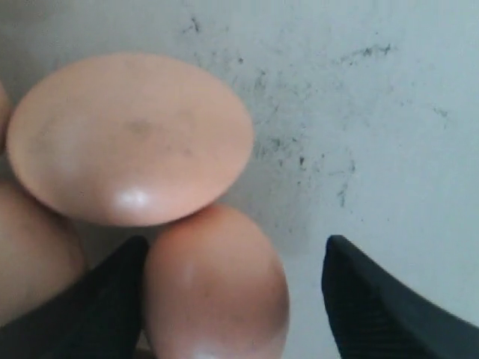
The separation between the fingertips and the brown egg at [218, 287] measures three centimetres.
